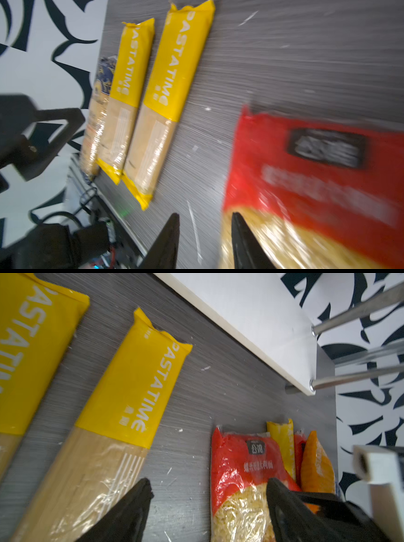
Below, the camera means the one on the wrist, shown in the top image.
lateral gap to the dark-blue pack at (101, 85): 240 mm to the left.
the dark-blue pack at (101, 85) distance to camera: 353 mm.
vertical aim offset for the dark-blue pack at (101, 85), gripper frame: 13 mm up.
